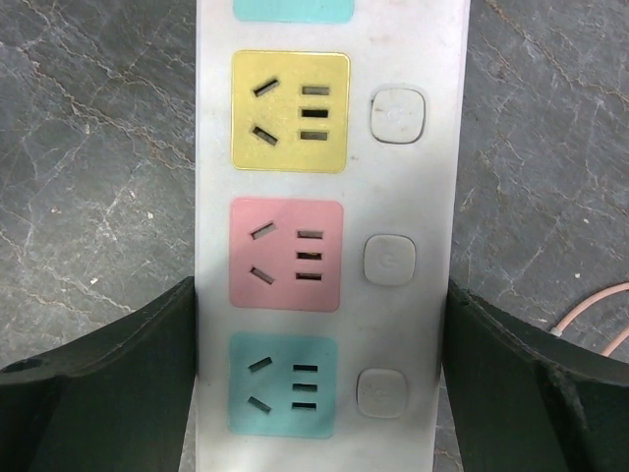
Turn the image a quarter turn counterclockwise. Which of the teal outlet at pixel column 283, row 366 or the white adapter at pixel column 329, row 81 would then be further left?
the white adapter

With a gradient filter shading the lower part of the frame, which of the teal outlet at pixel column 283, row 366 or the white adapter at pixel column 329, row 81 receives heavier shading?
the teal outlet

